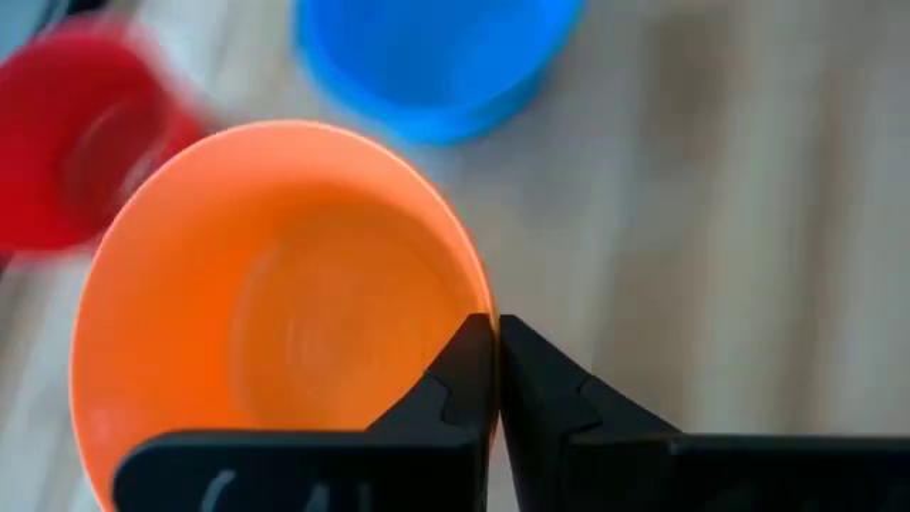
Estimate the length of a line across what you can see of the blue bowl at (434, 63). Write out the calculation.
Physical size ≈ 9.0 cm
Opposite edges: (312, 71), (542, 71)
Size in the image = 542 − 312 = 230 px
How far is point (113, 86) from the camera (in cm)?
23.8
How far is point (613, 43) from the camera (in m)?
0.205
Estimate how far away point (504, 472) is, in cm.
17.8
